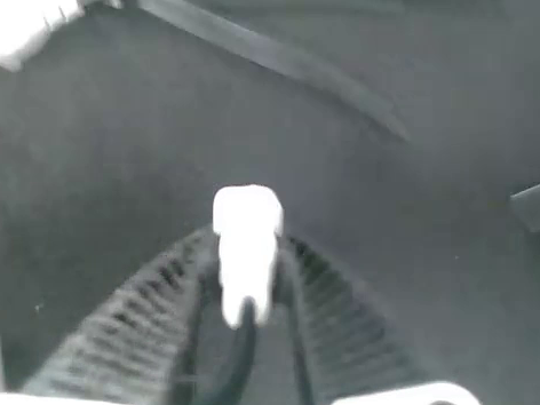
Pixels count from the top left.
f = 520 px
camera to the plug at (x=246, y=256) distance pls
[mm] 120 mm
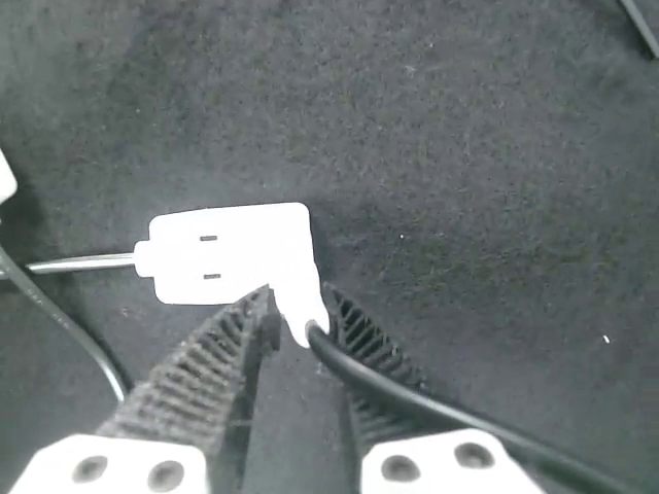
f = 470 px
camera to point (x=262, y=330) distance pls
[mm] 114 mm
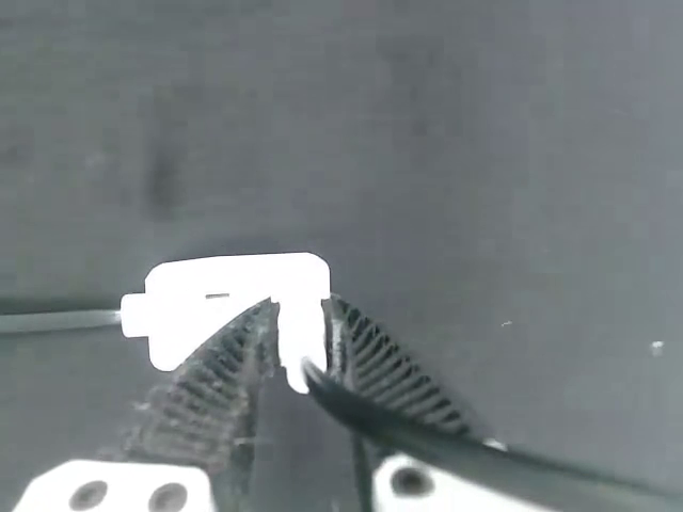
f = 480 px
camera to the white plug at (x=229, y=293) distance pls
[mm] 146 mm
